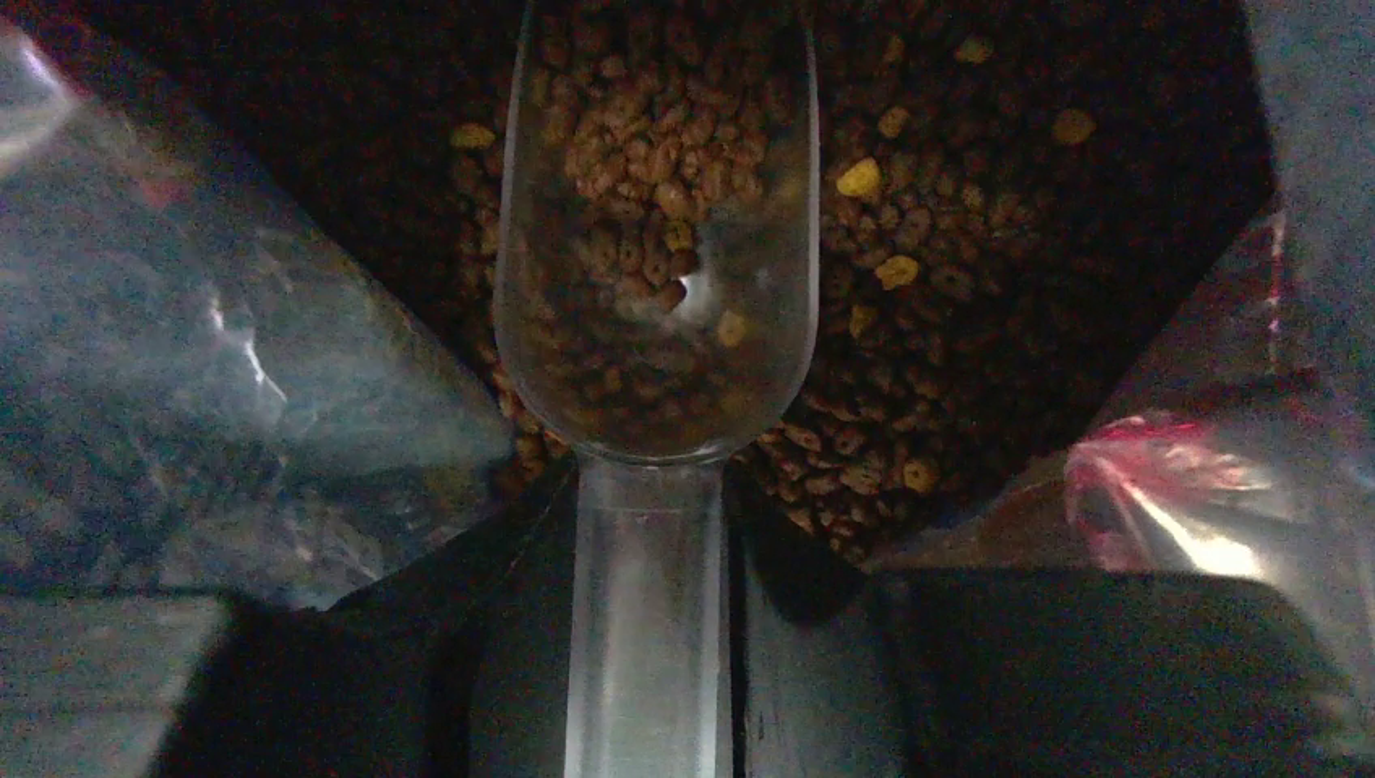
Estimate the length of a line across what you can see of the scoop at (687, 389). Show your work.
Real size ≈ 5.3 cm
Opposite edges: (516, 389), (796, 389)
Size in pixels = 796 - 516 = 280 px
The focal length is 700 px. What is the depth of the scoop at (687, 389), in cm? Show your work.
Distance = focal length × real size / size in pixels = 700 × 5.3 / 280 = 13.2 cm
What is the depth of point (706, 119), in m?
0.15
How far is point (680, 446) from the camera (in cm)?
12.6
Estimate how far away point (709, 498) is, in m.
0.12
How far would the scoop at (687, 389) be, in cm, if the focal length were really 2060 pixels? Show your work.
Distance = focal length × real size / size in pixels = 2060 × 5.3 / 280 = 39.0 cm
